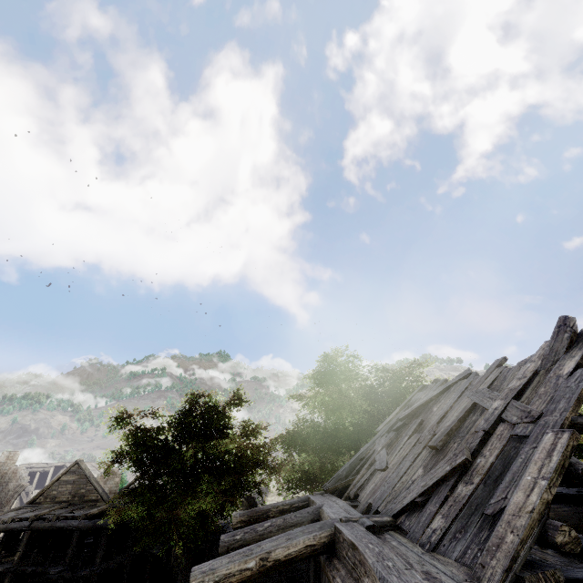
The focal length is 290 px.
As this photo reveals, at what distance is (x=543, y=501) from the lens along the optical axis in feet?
9.98

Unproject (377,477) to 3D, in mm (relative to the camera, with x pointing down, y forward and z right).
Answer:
(4528, 7086, 2093)

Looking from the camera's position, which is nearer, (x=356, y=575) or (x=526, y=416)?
(x=356, y=575)

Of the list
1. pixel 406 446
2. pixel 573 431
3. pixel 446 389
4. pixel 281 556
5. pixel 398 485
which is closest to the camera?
pixel 573 431

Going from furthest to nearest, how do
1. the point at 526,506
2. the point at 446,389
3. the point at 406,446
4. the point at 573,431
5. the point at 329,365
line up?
the point at 329,365 > the point at 446,389 > the point at 406,446 > the point at 573,431 > the point at 526,506

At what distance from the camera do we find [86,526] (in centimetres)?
1955

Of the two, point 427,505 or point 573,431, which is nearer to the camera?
point 573,431

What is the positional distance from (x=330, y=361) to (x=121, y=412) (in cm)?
1100

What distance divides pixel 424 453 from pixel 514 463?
8.69 feet

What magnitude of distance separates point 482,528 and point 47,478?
6096 centimetres

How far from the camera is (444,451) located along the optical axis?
5605mm

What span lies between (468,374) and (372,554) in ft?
19.5

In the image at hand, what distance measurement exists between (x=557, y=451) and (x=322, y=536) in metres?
3.70

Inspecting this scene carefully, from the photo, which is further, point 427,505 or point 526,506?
point 427,505

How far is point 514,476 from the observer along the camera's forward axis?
3672 millimetres

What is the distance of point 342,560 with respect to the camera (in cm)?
424

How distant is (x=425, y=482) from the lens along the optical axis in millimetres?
4953

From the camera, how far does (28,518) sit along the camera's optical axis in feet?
70.4

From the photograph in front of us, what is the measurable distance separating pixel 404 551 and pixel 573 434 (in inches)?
100

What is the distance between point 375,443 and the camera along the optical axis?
9.47 metres

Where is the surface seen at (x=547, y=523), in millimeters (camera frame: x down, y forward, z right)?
(2324, 2922, 2570)

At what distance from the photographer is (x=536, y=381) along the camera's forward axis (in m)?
5.04

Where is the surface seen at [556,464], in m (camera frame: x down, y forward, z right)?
(1.90, 3.20, 2.91)
